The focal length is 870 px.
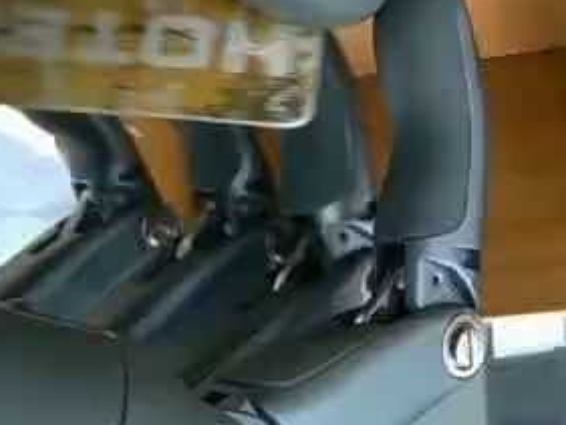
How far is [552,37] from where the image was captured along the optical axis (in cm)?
20.0

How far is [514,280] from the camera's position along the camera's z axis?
0.610 feet

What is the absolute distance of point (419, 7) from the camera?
133 mm

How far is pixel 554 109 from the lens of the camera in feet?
0.644
